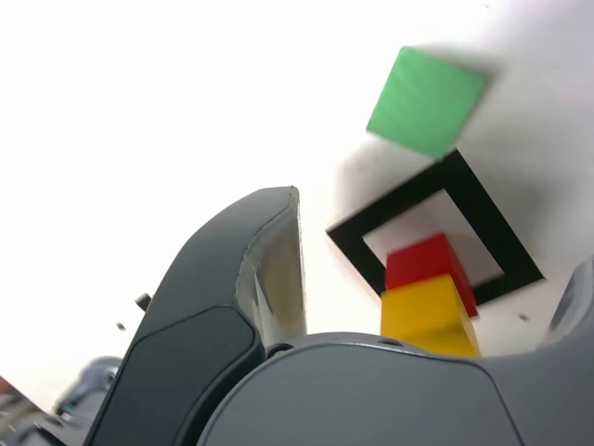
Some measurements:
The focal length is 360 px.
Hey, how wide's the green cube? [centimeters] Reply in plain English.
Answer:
Close to 4.1 cm.
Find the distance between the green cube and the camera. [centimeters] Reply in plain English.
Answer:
Around 16.9 cm.
